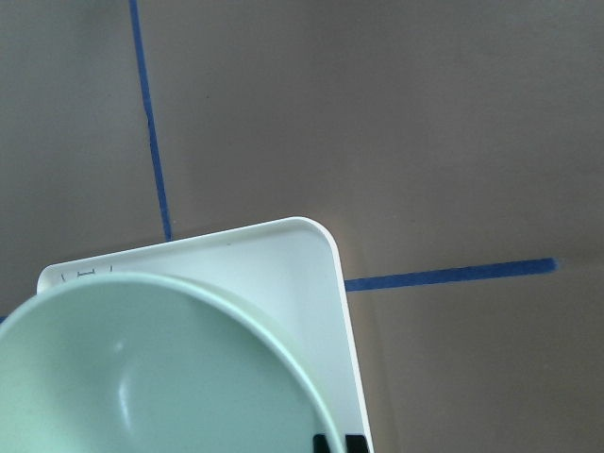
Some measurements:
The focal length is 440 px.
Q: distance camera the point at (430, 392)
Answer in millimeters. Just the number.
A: 323
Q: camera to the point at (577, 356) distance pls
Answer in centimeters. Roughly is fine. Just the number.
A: 28
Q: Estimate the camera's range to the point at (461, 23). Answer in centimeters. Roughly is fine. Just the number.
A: 30
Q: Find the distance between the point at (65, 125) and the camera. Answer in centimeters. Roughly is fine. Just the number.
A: 50
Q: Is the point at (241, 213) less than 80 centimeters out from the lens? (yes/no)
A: yes
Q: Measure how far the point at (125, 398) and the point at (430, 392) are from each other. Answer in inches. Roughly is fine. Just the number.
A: 9
